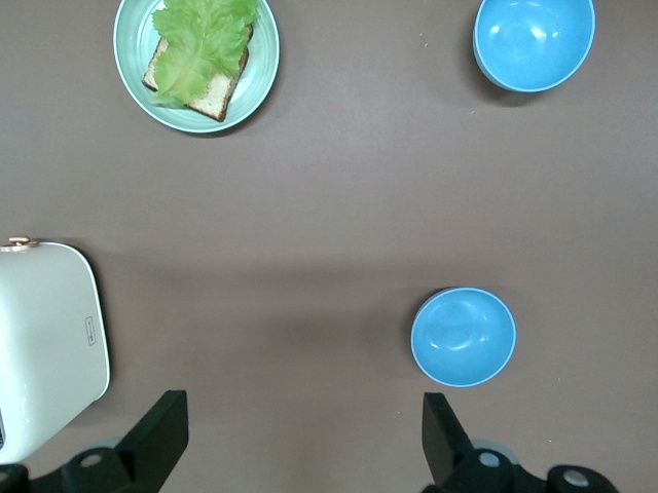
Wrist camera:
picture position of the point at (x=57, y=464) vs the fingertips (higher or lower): lower
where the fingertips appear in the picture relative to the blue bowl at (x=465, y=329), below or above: below
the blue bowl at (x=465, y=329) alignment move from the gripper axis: 19 centimeters right, 8 centimeters down
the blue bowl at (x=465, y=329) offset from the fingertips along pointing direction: 38 centimeters
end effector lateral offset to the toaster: 31 centimeters left
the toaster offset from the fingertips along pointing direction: 28 centimeters
